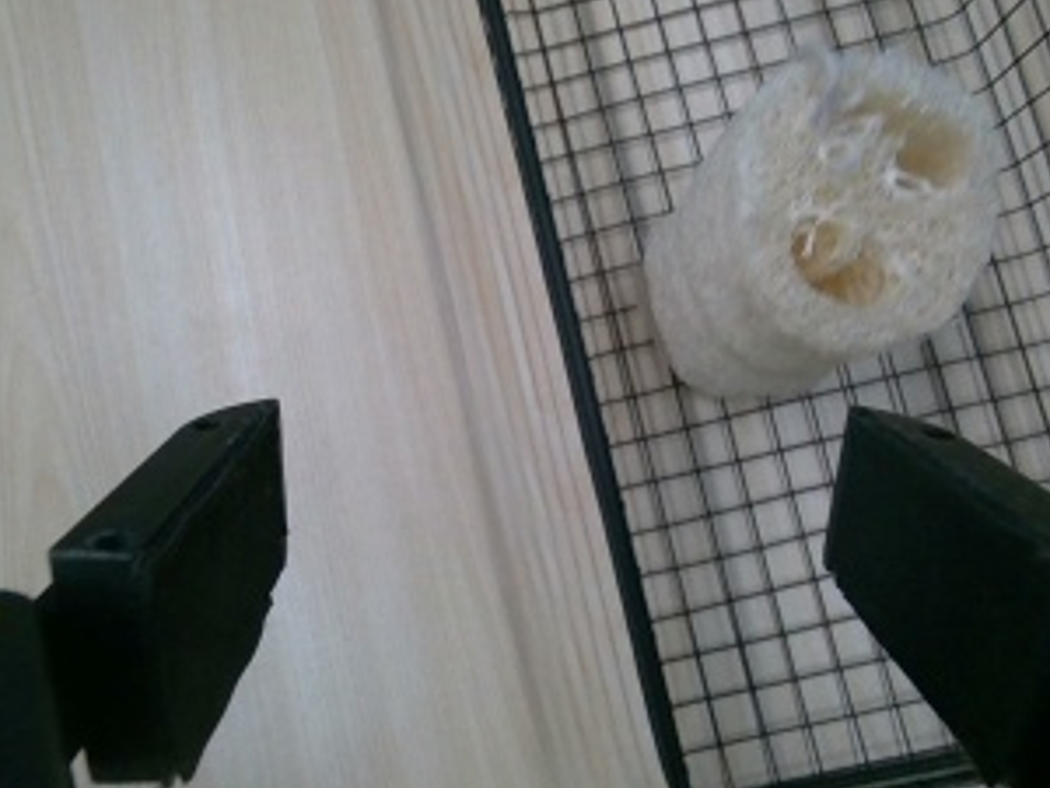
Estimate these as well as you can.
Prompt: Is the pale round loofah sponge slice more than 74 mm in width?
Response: No

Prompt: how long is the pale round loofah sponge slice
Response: 92 mm

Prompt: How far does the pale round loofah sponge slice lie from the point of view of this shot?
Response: 155 mm

